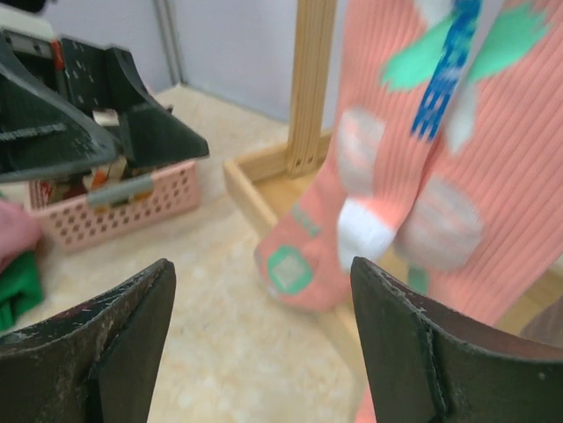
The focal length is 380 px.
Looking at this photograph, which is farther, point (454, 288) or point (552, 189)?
point (454, 288)

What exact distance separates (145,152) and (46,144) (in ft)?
0.321

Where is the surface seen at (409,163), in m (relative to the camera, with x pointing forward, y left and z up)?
(0.206, -0.069, 0.026)

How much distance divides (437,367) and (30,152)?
22.4 centimetres

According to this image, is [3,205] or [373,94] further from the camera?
[3,205]

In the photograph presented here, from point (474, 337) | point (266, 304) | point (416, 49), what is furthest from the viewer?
point (266, 304)

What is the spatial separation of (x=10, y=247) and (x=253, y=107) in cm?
51.1

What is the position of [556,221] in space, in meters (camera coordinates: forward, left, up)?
(0.159, -0.114, -0.004)

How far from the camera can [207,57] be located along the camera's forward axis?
0.805m

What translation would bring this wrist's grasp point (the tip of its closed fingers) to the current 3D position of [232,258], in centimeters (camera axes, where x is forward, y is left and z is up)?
(33.2, 5.5, -3.8)

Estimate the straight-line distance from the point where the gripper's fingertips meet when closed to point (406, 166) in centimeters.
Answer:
10.6

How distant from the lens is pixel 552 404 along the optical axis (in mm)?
49

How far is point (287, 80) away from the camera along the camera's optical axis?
70.3cm

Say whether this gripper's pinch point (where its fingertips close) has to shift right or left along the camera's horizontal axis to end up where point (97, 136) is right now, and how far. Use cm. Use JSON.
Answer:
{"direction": "left", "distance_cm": 8.9}

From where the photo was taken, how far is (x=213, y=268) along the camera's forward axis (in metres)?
0.468

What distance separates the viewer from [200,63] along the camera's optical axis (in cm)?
83.0

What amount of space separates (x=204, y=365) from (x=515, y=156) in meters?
0.330

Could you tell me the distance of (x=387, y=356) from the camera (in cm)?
10.7

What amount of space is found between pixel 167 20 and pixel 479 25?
2.586 ft

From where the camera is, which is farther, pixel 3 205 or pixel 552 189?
pixel 3 205

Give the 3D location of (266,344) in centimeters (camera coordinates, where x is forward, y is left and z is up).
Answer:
(39.3, 1.6, -13.7)

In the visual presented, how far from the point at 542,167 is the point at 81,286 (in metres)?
0.468

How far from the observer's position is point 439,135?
7.59 inches

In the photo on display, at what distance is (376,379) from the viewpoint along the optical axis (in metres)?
0.117

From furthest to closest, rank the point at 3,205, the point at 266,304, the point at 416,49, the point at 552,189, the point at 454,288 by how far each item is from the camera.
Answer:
the point at 3,205, the point at 266,304, the point at 454,288, the point at 416,49, the point at 552,189

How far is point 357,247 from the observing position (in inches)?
9.26

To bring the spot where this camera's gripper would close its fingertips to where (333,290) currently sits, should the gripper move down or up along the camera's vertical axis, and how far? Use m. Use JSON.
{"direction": "down", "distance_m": 0.047}
